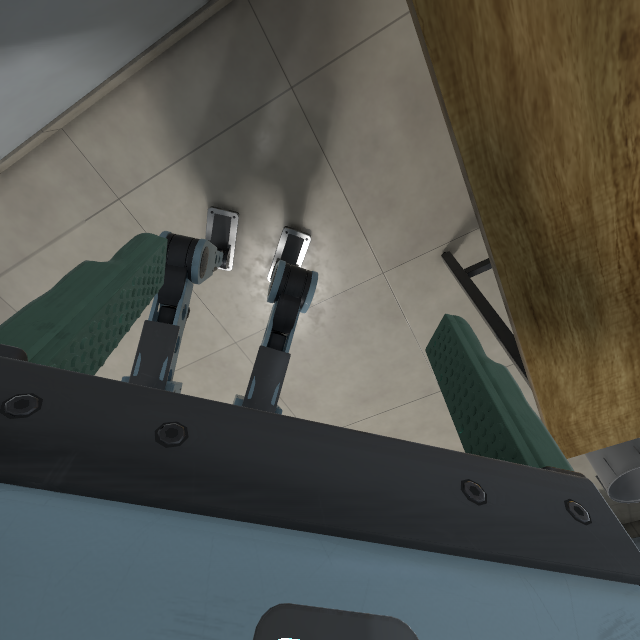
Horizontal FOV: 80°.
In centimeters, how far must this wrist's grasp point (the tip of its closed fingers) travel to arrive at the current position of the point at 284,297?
62.4

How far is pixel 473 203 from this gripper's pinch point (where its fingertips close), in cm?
33.6

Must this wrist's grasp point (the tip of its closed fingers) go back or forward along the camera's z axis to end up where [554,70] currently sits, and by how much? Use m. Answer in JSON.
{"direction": "forward", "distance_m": 0.188}

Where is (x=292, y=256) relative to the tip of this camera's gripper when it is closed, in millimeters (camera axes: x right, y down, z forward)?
(-81, -190, 1038)

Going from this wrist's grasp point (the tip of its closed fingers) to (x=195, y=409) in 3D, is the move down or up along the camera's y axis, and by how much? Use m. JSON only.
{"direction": "down", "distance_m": 0.023}

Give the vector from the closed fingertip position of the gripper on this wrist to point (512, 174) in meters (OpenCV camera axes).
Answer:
(0.201, -0.140, 0.235)

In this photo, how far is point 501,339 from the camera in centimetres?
82.3

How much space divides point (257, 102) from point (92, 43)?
40.8 centimetres

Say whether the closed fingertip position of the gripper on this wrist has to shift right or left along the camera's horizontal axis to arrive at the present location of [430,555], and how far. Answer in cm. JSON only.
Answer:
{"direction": "right", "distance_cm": 2.0}

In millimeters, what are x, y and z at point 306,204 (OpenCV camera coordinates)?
(-41, -349, 1147)

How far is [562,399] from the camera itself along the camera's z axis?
1.823ft

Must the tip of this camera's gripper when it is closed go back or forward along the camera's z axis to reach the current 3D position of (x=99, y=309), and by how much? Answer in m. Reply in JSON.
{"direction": "back", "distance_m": 0.057}

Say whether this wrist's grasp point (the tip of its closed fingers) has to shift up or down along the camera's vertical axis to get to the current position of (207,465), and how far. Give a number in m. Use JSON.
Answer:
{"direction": "down", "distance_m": 0.029}

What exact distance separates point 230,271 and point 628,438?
3.565ft

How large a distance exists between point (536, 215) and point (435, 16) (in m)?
0.217

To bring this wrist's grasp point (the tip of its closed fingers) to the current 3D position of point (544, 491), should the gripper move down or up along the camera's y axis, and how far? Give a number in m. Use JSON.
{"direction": "down", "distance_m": 0.040}

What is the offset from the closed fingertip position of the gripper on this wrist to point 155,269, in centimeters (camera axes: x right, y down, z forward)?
(-5.2, -0.9, -2.2)

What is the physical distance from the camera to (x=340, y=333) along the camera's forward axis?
1.400 metres

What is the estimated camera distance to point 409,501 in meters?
0.059

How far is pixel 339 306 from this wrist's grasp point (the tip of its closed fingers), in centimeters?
118.9
